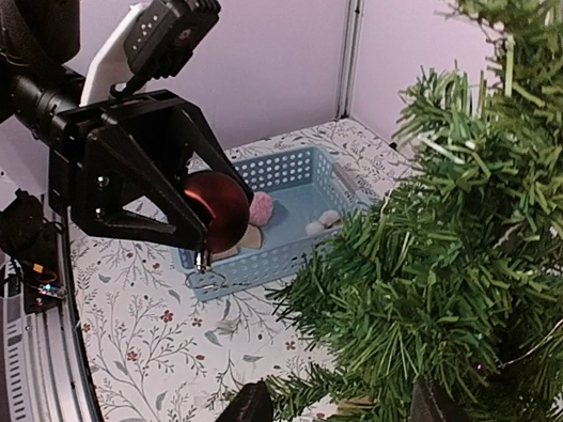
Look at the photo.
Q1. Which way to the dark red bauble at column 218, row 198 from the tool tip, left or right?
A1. left

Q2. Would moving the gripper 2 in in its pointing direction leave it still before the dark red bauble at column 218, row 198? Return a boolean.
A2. True

